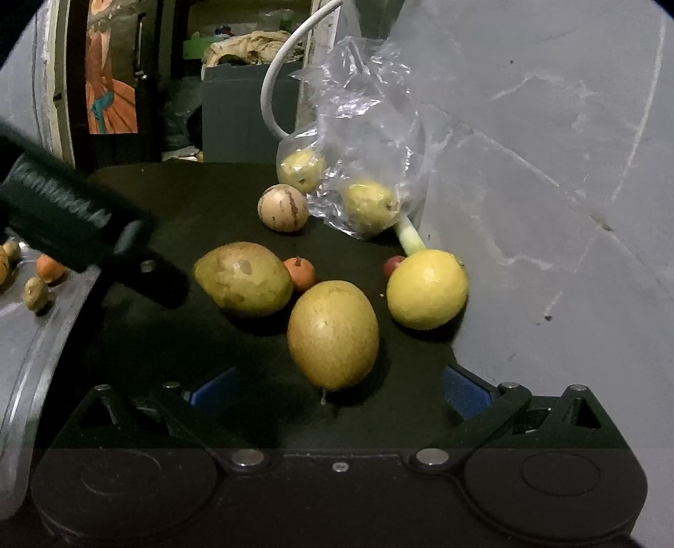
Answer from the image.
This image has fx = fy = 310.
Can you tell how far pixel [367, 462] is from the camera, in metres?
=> 0.054 metres
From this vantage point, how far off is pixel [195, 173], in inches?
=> 15.4 inches
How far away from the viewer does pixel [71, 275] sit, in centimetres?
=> 21.6 centimetres
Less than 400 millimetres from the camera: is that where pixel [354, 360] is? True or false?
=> true
